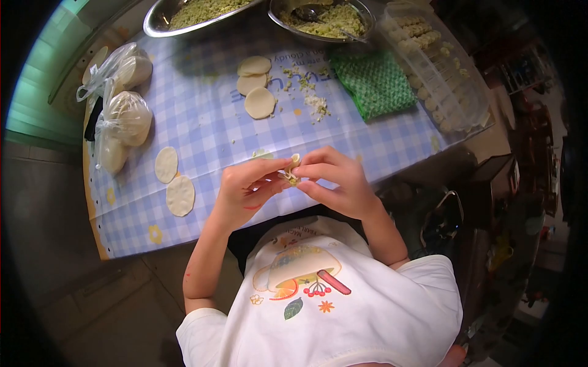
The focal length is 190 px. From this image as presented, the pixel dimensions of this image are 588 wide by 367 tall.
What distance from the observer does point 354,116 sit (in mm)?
277

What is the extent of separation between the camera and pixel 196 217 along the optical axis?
263 mm

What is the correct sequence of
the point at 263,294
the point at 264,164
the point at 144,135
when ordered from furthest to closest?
the point at 144,135 > the point at 263,294 > the point at 264,164

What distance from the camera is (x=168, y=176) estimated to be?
26.3cm

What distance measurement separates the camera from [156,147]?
10.41 inches

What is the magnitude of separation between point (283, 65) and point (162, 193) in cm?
29.8

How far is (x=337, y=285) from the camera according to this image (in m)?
0.207

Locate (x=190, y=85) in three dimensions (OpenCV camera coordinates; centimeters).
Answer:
(-17.8, -16.5, 27.3)

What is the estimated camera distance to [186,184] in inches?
10.37

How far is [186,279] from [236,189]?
17.4 cm

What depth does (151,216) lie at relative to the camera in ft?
0.852

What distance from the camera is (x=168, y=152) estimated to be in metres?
0.264

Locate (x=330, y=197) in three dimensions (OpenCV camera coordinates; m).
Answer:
(0.042, 0.021, 0.190)

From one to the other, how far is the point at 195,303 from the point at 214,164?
0.730 ft

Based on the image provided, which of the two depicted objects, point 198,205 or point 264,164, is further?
point 198,205

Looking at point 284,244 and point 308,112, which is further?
point 284,244

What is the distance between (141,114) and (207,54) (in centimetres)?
16.8

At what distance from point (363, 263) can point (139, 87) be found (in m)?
0.530

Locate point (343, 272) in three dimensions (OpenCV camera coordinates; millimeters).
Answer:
(72, 127, 221)

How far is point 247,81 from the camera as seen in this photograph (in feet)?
0.884

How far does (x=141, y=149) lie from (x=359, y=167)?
1.168 ft

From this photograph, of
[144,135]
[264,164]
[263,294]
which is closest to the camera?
[264,164]

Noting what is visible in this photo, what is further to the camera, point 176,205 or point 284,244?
point 284,244
